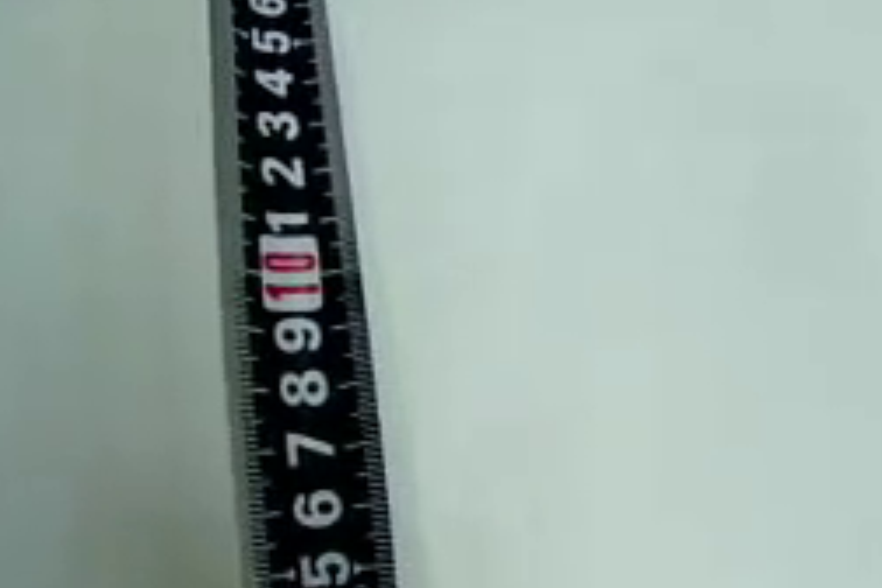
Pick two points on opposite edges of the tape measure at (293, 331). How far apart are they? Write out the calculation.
Physical size ≈ 2.3 cm
Opposite edges: (230, 338), (366, 324)
Size in the image = √((366 − 230)² + (338 − 324)²) = 137 px
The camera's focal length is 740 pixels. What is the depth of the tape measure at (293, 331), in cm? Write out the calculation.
Depth = focal length × physical size ÷ size in the image = 740 × 2.3 ÷ 137 = 12.4 cm
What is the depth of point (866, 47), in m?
0.14
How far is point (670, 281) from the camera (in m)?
0.13
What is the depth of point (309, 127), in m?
0.13
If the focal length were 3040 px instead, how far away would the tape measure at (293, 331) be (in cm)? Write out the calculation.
Depth = focal length × physical size ÷ size in the image = 3040 × 2.3 ÷ 137 = 51.0 cm
